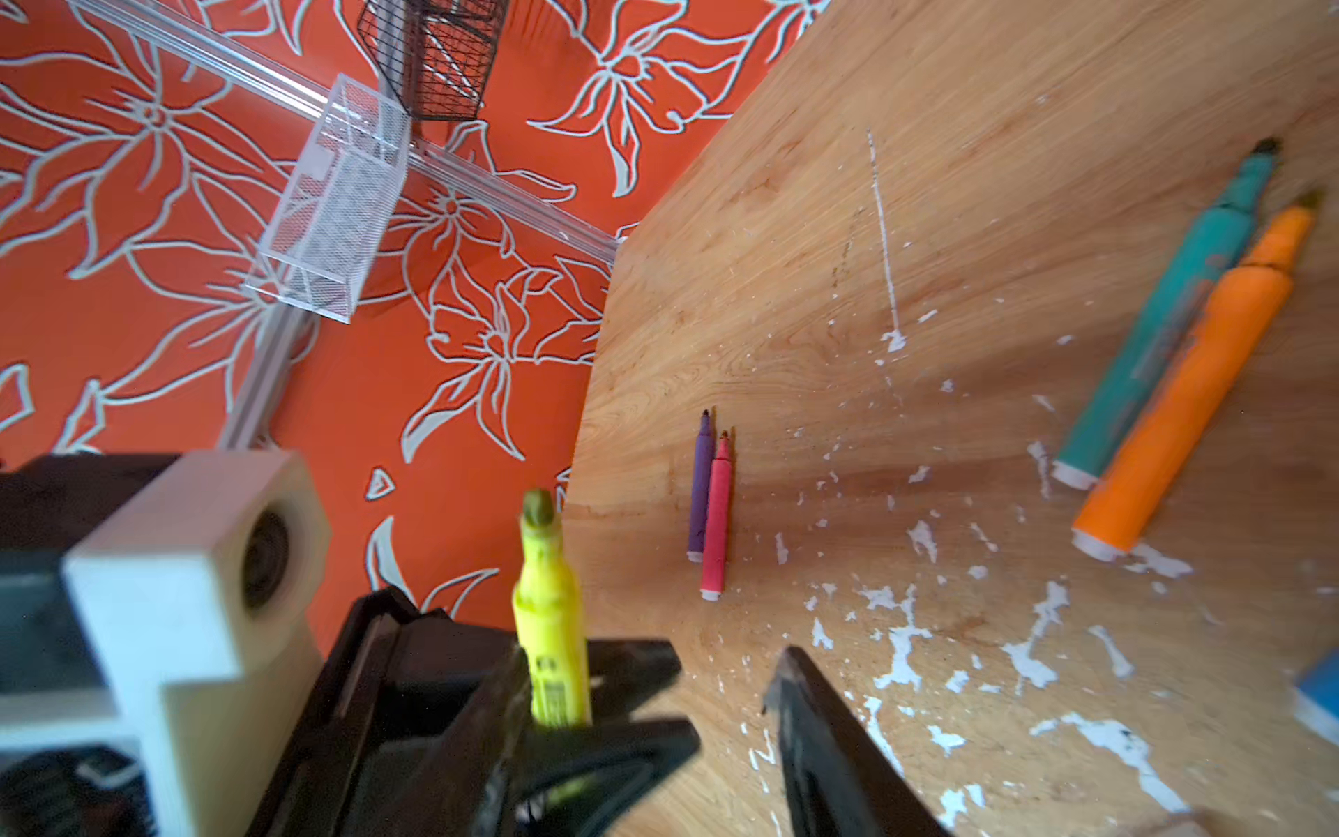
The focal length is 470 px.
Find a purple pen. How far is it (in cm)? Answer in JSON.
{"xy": [704, 434], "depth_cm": 41.2}
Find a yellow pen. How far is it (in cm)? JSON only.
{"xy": [546, 597], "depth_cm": 9.8}
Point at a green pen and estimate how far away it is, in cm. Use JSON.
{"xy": [1178, 300], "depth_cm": 16.2}
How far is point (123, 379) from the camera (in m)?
0.553
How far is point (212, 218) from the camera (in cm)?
62.4
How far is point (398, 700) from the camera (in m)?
0.132
